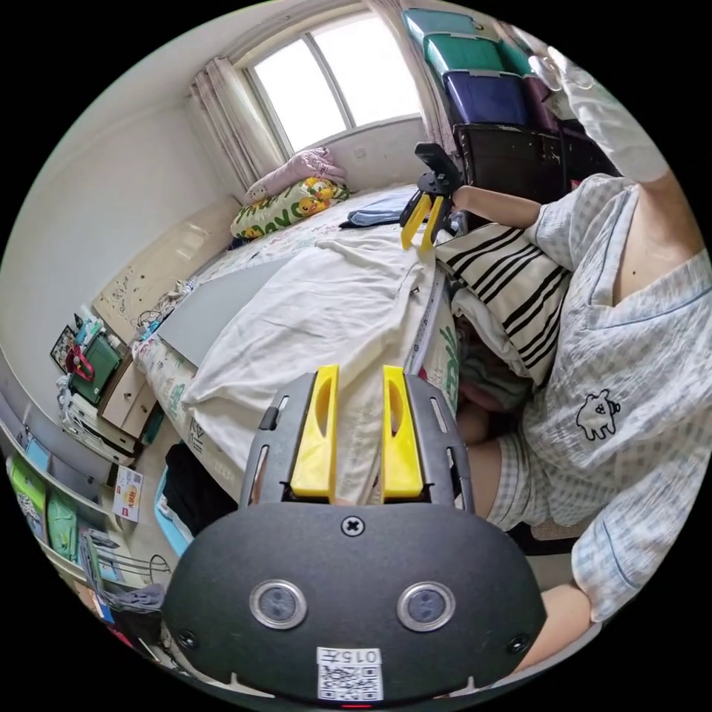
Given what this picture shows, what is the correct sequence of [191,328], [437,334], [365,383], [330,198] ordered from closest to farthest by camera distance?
[365,383]
[437,334]
[191,328]
[330,198]

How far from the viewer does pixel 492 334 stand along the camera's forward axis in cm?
50.5

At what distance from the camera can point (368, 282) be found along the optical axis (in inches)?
19.86

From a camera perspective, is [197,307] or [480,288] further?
[197,307]

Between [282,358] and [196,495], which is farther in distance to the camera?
[196,495]

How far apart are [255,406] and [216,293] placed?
1.171 meters

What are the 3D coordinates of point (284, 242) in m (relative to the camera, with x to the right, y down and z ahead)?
(-0.532, -0.860, 1.300)

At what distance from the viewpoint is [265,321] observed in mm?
507

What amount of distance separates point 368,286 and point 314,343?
0.666ft

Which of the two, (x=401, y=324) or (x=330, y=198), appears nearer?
(x=401, y=324)

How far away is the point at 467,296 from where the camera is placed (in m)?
0.535

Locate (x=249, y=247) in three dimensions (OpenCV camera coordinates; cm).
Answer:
(-121.7, -128.4, 192.8)

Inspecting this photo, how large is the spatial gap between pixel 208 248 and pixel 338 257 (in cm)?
323.4

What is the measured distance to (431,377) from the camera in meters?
0.357

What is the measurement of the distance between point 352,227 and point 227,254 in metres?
2.337

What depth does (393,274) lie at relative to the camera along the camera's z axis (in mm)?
496

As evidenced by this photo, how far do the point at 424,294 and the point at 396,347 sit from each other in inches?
6.80

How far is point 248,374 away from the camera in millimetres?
411

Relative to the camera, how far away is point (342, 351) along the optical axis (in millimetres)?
369

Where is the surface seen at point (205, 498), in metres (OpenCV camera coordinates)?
(-0.604, 0.538, 0.580)

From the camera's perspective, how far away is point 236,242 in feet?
7.786

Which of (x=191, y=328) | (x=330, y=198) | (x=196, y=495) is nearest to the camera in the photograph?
(x=196, y=495)

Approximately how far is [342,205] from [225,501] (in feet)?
8.087
